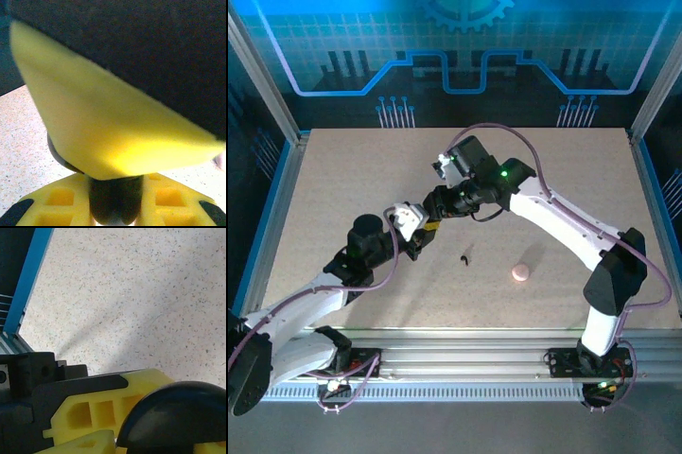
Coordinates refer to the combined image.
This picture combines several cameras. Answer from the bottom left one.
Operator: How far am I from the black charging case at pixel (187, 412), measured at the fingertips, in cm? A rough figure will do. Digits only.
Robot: 2
